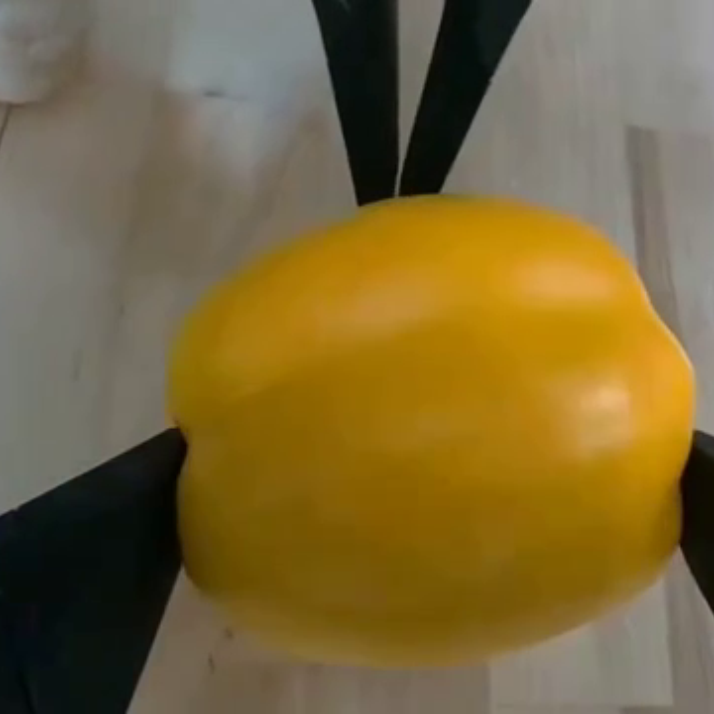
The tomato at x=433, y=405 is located 0.03 meters from the end effector's fingertips.
